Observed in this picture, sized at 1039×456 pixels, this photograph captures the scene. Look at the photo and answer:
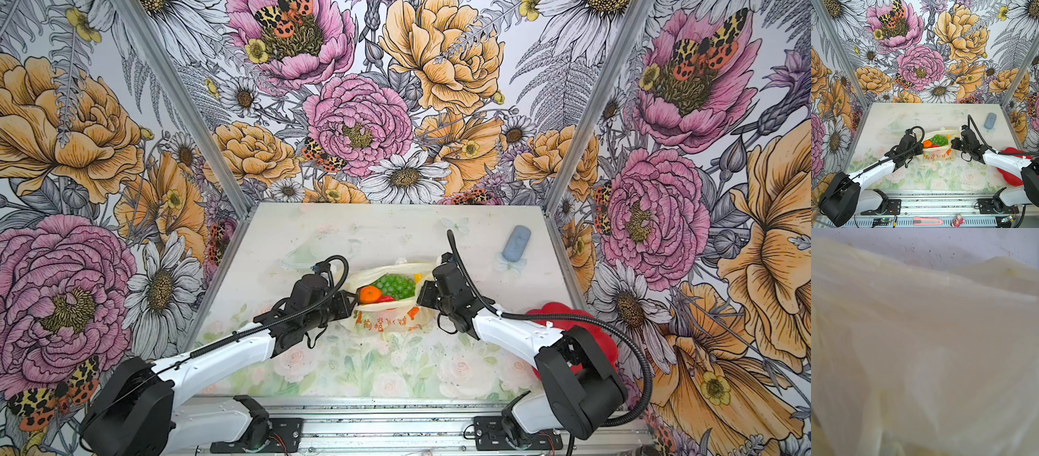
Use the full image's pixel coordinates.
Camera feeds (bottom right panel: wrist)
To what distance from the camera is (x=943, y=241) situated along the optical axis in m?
0.30

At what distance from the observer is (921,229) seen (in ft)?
0.91

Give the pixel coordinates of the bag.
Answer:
[944, 355]

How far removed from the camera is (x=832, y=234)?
0.20 metres

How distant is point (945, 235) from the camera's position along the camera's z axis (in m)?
0.31

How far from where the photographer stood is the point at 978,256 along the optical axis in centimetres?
35.1

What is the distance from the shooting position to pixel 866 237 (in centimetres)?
22.1
